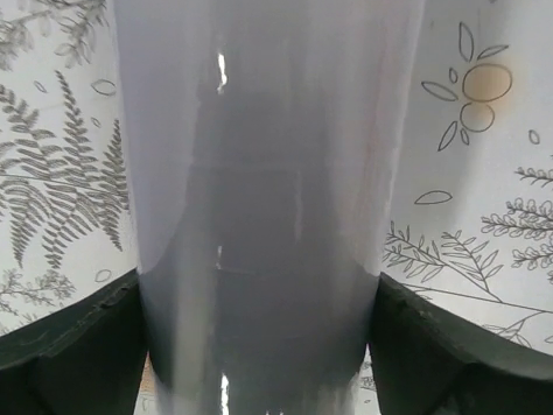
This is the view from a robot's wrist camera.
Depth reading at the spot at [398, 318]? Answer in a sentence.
The depth is 110 mm.
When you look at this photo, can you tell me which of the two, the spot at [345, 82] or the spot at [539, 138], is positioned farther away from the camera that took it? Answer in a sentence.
The spot at [539, 138] is the farther one.
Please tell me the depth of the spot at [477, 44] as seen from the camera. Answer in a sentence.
That's 128 mm.
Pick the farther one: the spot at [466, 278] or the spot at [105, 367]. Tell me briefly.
Looks like the spot at [466, 278].
